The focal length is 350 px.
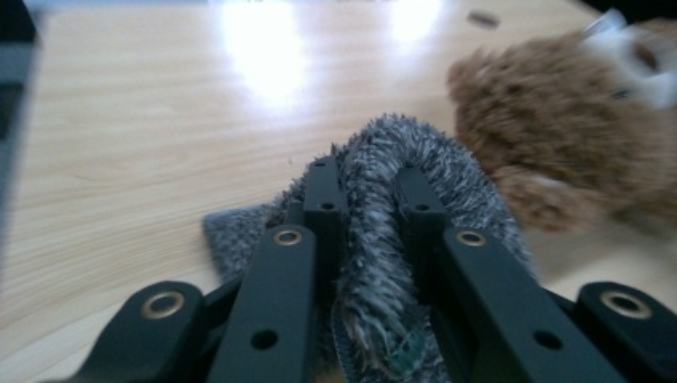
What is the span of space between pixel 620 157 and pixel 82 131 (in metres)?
0.381

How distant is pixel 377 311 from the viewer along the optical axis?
78 millimetres

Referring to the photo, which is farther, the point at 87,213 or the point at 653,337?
the point at 87,213

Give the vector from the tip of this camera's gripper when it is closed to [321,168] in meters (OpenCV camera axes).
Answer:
(-0.010, -0.003, 0.000)

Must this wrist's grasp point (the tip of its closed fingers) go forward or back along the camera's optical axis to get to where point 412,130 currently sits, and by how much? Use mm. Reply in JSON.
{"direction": "forward", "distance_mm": 21}

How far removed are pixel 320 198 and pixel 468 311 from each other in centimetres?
4.4

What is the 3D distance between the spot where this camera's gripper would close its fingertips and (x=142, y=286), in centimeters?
15.9

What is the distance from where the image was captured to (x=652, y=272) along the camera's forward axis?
25.4 cm

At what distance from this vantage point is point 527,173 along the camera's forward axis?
0.743 feet

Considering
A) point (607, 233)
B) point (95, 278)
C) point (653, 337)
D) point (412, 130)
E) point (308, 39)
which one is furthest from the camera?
point (308, 39)

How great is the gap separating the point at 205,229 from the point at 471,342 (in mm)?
193

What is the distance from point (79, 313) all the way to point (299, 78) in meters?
0.266

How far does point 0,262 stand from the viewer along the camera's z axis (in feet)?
0.645

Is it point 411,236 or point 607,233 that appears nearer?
point 411,236

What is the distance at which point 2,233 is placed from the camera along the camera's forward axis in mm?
208

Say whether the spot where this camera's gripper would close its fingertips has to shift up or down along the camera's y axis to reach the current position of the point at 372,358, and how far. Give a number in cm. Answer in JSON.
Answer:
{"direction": "down", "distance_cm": 4.1}

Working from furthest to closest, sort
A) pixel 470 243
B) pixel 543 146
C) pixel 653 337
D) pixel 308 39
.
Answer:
pixel 308 39
pixel 543 146
pixel 470 243
pixel 653 337

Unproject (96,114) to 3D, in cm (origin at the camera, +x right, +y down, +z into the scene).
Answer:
(-20.0, -6.4, 28.3)

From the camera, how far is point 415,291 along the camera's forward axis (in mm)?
84

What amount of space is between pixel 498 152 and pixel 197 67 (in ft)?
0.945

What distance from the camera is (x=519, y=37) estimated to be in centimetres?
49.3

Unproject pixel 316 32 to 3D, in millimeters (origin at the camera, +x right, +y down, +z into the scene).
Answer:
(-27, -194, 421)

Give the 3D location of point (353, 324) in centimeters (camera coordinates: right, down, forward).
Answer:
(0.3, 3.0, 7.9)

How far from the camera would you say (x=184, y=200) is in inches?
9.45

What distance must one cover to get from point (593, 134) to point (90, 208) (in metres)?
0.327

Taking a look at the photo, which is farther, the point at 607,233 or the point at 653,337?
the point at 607,233

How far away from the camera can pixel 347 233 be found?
90mm
